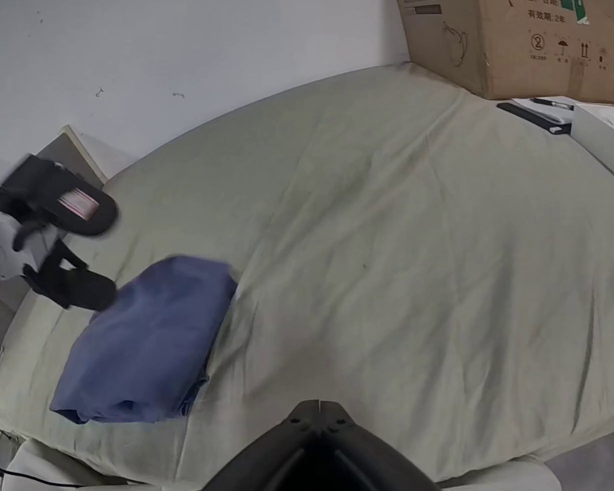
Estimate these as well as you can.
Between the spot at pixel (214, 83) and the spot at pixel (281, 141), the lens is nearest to the spot at pixel (281, 141).
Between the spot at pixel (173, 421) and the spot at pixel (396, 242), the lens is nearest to the spot at pixel (173, 421).
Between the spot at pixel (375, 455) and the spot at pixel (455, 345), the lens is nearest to the spot at pixel (375, 455).
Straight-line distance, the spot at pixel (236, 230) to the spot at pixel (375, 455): 0.359 metres.
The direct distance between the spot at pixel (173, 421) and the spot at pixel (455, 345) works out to 0.260 metres.
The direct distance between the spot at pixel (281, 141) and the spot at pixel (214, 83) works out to 0.706 metres.
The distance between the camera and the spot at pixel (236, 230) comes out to 0.391 metres.
